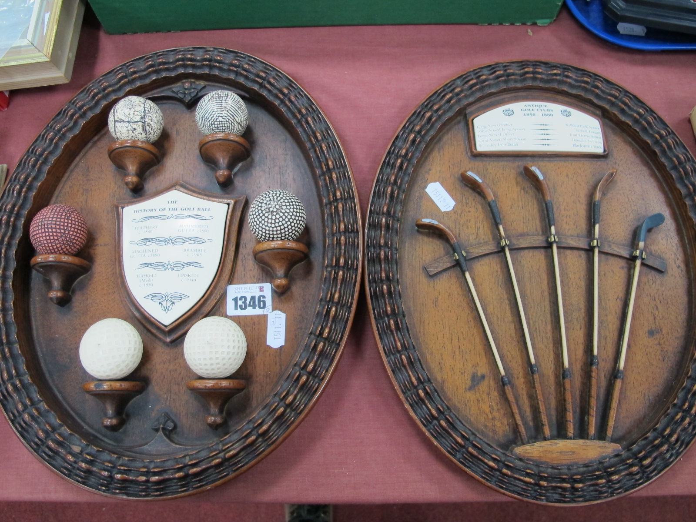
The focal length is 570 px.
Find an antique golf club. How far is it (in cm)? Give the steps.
Pixel: (560, 299)
Opposite edges: (534, 167), (572, 436)
Size in pixels = sqrt((572 - 534)^2 + (436 - 167)^2) = 272 px
Real size: about 19.9 cm
Depth = focal length * real size / size in pixels = 570 * 19.9 / 272 = 41.7 cm
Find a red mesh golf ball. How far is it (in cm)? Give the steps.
Pixel: (58, 230)
Opposite edges: (29, 232), (86, 228)
Size in pixels = sqrt((86 - 29)^2 + (232 - 228)^2) = 57 px
Real size: about 4.1 cm
Depth = focal length * real size / size in pixels = 570 * 4.1 / 57 = 41.0 cm
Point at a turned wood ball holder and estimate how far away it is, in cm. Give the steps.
Pixel: (114, 399)
Opposite edges: (111, 431), (115, 381)
Size in pixels = sqrt((115 - 111)^2 + (431 - 381)^2) = 50 px
Real size: about 3.4 cm
Depth = focal length * real size / size in pixels = 570 * 3.4 / 50 = 38.8 cm
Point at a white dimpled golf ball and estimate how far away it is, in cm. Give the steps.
Pixel: (111, 349)
Opposite edges: (84, 367), (137, 331)
Size in pixels = sqrt((137 - 84)^2 + (367 - 331)^2) = 64 px
Real size: about 4.2 cm
Depth = focal length * real size / size in pixels = 570 * 4.2 / 64 = 37.4 cm
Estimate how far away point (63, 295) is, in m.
0.411
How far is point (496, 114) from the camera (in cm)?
45.0
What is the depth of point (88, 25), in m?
0.523
